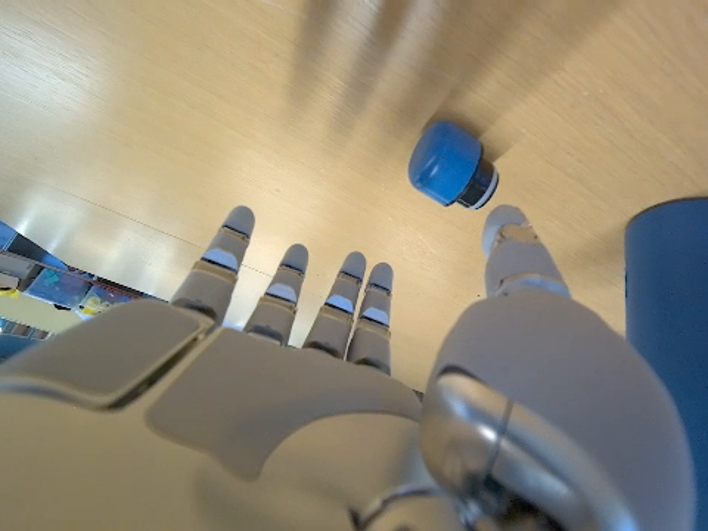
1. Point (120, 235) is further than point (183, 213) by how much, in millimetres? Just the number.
233
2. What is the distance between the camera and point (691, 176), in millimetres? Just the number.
201
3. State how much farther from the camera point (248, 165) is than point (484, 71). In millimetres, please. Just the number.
166
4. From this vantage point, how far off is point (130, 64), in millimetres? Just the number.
279
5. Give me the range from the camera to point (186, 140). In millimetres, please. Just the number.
350
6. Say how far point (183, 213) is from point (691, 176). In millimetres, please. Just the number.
584
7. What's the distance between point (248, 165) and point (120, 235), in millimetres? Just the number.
576
